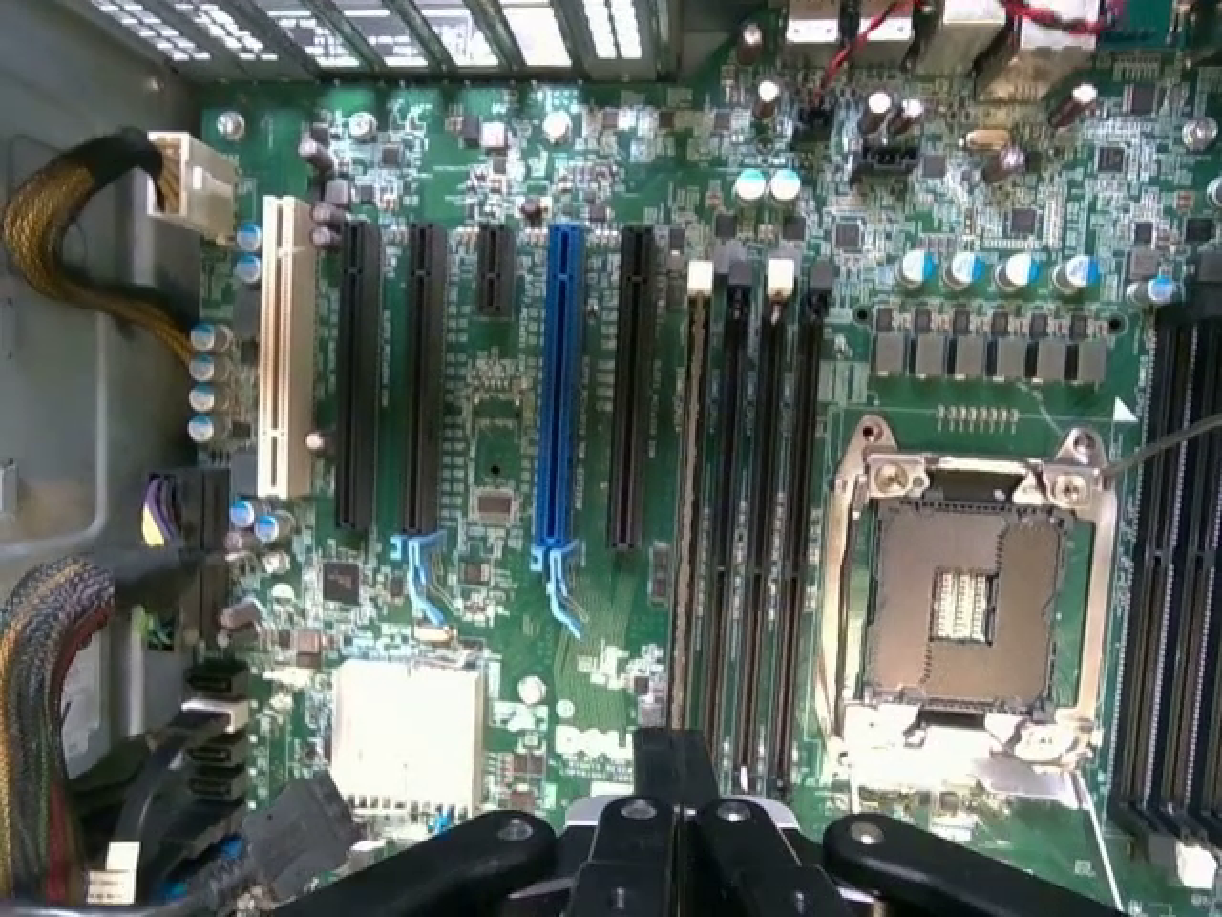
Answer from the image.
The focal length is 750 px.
<question>For my lab report, what is the width of the empty processor socket at (967, 595)? (Unit: centimeters) Tell me briefly.</question>
<answer>Maybe 4.8 cm.</answer>
<question>what depth is the motherboard at (497, 440) at
(Unit: centimeters) Tell me briefly.</question>
<answer>Maybe 22.5 cm.</answer>
